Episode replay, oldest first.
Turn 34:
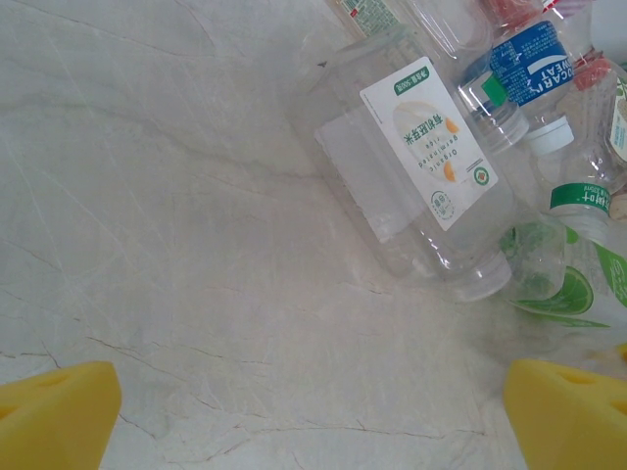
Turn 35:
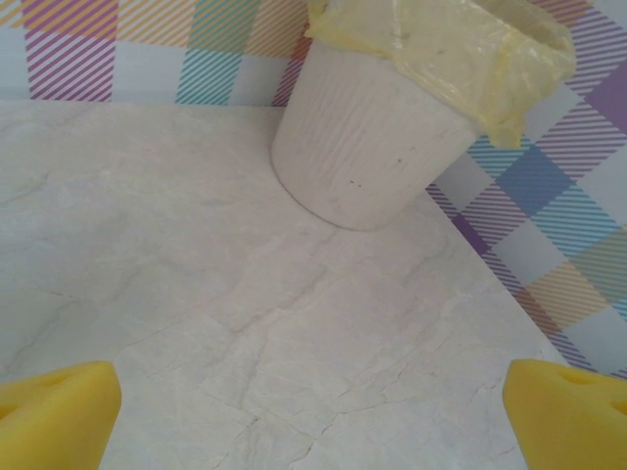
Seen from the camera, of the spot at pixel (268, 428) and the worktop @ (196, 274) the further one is the worktop @ (196, 274).
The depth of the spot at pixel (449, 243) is 62.9 cm.
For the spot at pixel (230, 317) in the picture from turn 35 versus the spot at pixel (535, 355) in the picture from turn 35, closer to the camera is the spot at pixel (230, 317) in the picture from turn 35.
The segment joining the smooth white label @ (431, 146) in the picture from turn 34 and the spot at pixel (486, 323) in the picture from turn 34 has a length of 14.2 cm.
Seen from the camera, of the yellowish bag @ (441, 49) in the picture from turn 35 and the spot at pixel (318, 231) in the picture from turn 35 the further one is the spot at pixel (318, 231) in the picture from turn 35.
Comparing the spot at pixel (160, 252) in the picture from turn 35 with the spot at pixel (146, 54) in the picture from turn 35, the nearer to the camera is the spot at pixel (160, 252) in the picture from turn 35.
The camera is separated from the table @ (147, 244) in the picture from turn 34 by 18.8 cm.
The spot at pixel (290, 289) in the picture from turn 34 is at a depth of 21.6 cm.
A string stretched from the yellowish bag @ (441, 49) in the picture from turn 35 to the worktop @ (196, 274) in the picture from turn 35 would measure 31.3 cm.
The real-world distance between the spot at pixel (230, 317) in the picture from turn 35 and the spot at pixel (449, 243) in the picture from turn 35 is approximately 40.2 cm.
